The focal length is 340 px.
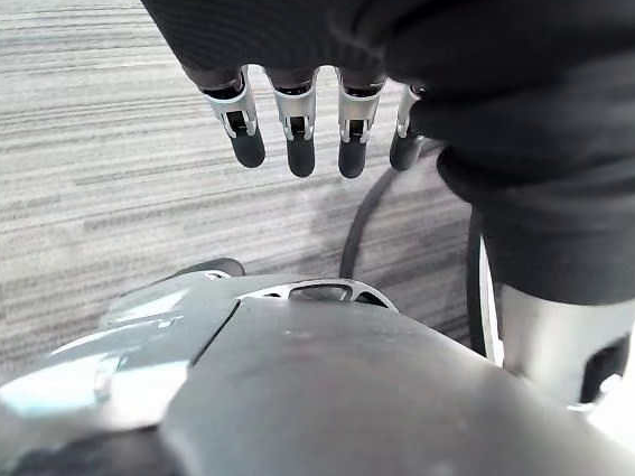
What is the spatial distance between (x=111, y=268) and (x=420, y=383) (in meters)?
0.521

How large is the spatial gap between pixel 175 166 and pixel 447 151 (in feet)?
1.783

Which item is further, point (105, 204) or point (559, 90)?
point (105, 204)

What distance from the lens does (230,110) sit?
0.143m

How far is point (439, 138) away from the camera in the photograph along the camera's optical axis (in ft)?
0.212

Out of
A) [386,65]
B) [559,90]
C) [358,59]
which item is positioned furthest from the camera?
[358,59]

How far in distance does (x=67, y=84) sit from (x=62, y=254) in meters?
0.253

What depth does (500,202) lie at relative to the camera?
0.060m

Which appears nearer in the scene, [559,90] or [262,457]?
[559,90]

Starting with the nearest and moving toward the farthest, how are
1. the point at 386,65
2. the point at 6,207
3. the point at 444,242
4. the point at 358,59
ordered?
the point at 386,65 < the point at 358,59 < the point at 6,207 < the point at 444,242

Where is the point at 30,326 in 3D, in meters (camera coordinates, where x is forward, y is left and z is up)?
(0.471, 0.384, -0.120)

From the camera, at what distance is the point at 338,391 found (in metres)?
0.097

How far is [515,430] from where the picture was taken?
7.7cm

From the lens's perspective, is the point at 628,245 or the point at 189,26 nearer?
the point at 628,245

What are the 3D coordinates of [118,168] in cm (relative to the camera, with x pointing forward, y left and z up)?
(52.8, 29.4, 10.2)

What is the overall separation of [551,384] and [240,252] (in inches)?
19.71

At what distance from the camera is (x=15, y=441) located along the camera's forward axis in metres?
0.097

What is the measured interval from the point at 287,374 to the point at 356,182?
1.745 feet

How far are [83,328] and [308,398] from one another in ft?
1.671

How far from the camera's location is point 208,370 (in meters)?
0.117

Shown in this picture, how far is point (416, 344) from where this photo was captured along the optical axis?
0.115m

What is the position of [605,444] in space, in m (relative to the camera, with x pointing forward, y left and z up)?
(0.081, -0.075, -0.053)

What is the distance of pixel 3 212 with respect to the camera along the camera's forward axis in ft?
1.600
